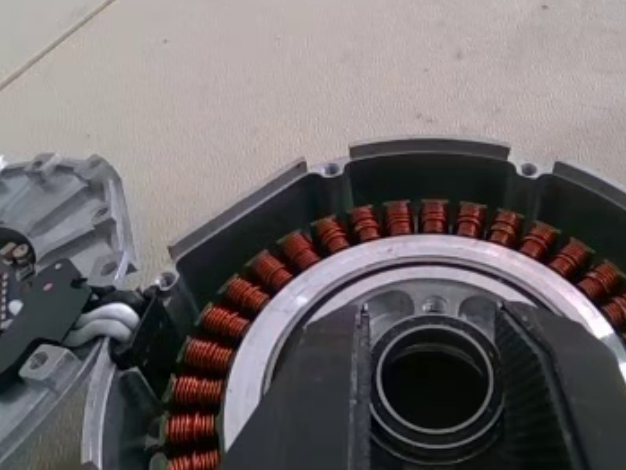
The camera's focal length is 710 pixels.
(1) I need to know which is nearer the camera, pixel 621,124 or pixel 422,336. Answer in a sentence.
Solution: It's pixel 422,336.
(2) I need to know which is nearer the camera, pixel 207,273 or pixel 42,115. Answer in a sentence.
Solution: It's pixel 207,273.
(3) I need to know which is nearer the camera, pixel 564,49 or pixel 223,278. Answer in a sentence.
Solution: It's pixel 223,278.
(4) please estimate depth for pixel 465,87
Give it in inches. Answer in a sentence.
Solution: The camera is 6.9 inches from pixel 465,87.
(5) What is the true 3D distance from pixel 621,124 to pixel 422,336? Give it in inches. Tell me briefly.
Solution: Looks like 3.5 inches.
